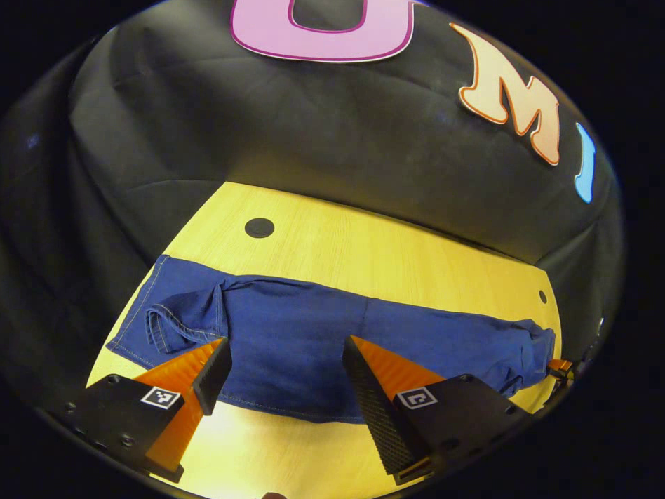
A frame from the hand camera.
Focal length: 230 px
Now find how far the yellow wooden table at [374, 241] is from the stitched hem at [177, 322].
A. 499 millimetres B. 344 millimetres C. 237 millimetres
B
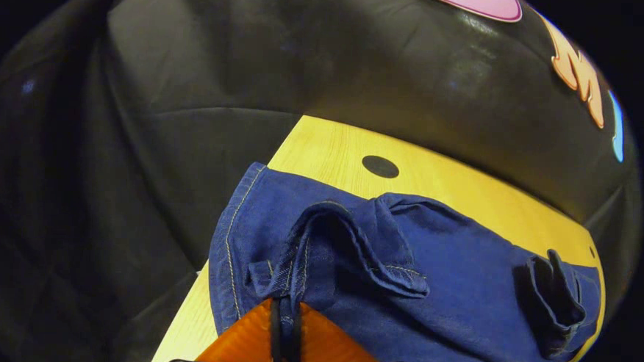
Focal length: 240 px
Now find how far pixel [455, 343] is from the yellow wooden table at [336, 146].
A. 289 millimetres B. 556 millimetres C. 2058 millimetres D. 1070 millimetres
A
